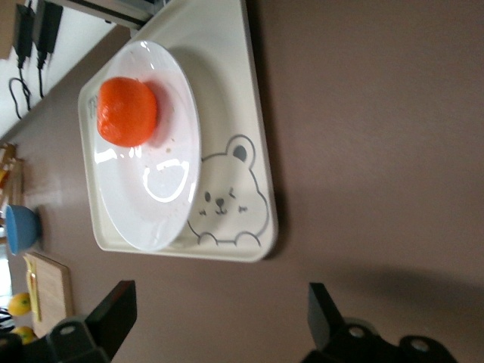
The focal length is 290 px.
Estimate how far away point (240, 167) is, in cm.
26.2
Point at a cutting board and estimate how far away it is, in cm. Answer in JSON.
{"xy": [54, 291], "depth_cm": 65.1}
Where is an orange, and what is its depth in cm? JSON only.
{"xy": [126, 101], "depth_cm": 29.0}
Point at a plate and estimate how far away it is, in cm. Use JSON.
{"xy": [148, 181], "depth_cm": 36.5}
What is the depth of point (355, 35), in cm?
18.9
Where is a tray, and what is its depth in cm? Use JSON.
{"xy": [204, 33], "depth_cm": 28.2}
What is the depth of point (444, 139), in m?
0.16
